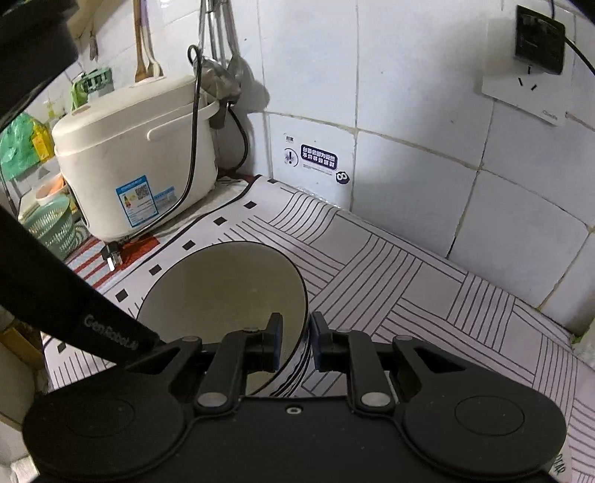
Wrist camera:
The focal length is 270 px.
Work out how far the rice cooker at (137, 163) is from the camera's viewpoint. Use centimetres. Approximately 30.5 centimetres
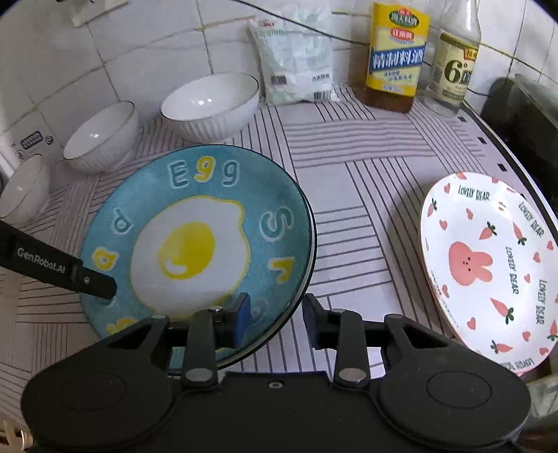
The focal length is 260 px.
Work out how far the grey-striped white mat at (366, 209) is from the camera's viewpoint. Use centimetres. Approximately 23.0 centimetres
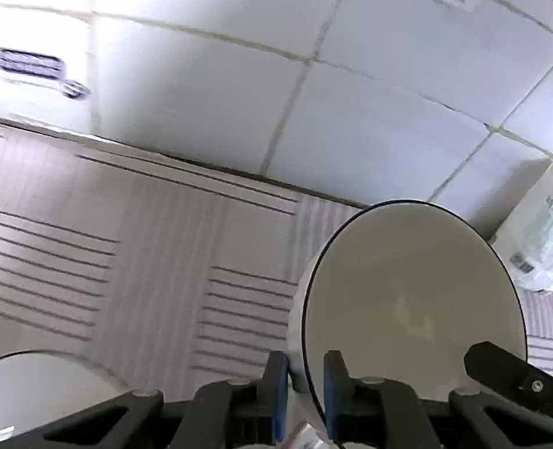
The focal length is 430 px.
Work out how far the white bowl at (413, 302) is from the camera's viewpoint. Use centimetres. Approximately 19.3 centimetres
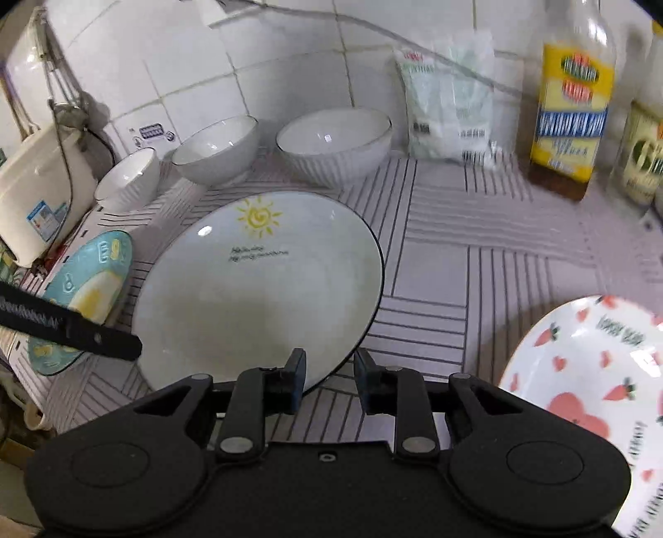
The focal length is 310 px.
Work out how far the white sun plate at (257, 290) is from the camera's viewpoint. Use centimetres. Approximately 23.8 centimetres
